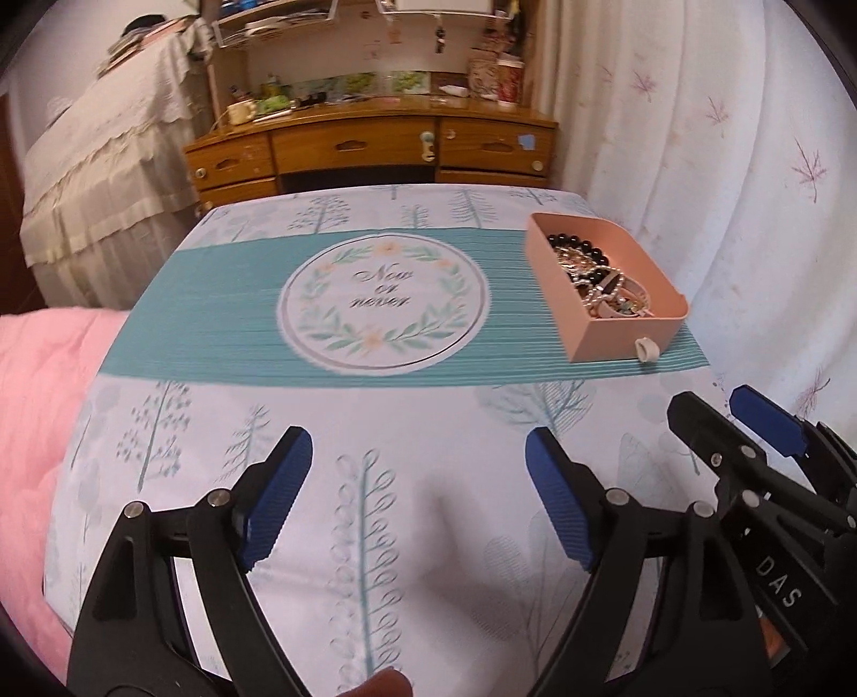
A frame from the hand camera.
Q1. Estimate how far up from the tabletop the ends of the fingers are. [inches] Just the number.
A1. 3.2

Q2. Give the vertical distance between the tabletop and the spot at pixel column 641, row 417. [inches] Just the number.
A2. 0.0

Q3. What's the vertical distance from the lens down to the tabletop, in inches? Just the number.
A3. 7.9

